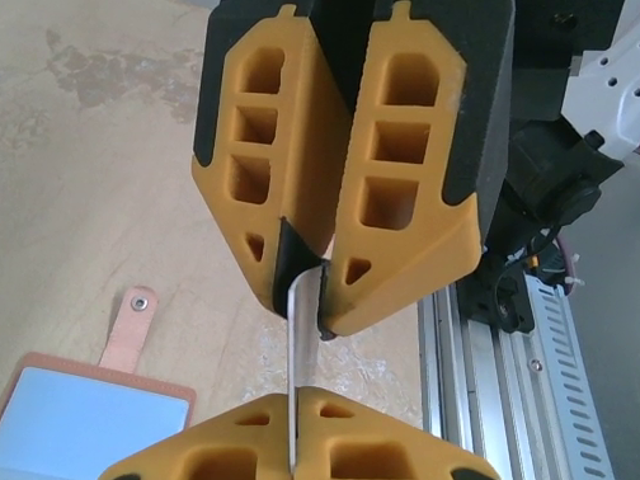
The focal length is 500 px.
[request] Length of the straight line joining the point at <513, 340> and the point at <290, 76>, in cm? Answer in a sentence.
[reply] Going straight from the point at <513, 340> to the point at <290, 76> covers 39 centimetres.
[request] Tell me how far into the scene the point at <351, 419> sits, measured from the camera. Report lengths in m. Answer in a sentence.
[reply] The range from the camera to the point at <351, 419> is 0.08 metres.
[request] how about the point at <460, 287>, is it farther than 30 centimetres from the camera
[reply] yep
